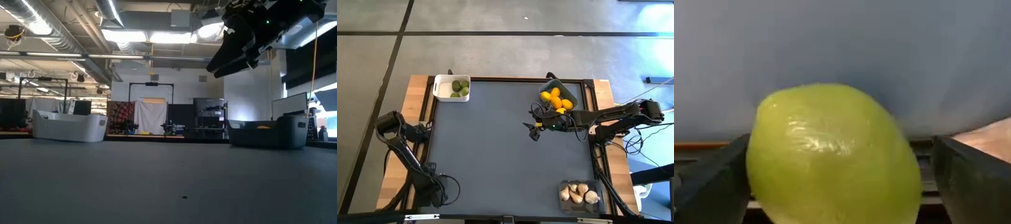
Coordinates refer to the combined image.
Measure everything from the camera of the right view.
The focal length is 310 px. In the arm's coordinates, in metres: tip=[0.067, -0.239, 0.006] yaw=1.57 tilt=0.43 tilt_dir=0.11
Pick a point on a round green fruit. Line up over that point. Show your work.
Round green fruit: at (833, 171)
Spot straight below the gripper: (835, 147)
Error right in the picture ≈ -0.004 m
Error up in the picture ≈ 0.018 m, ignoring height (the point only appears below the landing spot because of the viewpoint)
Picture right, in the arm's axes = (cos(yaw), sin(yaw)) = (cos(1.57), sin(1.57)) = (0.001, 1.000)
Picture up, in the arm's axes = (-sin(yaw), cos(yaw)) = (-1.000, 0.001)
Move = error right · picture right + error up · picture up = -0.004 · (0.001, 1.000) + 0.018 · (-1.000, 0.001) = (-0.018, -0.004) m
Target = tip + move = (0.067, -0.239) + (-0.018, -0.004) = (0.049, -0.243) m
Length of the move = √((-0.018)² + (-0.004)²) = 0.018 m
Already lined up (within 0.02 m)? 0.018 < 0.02, so yes
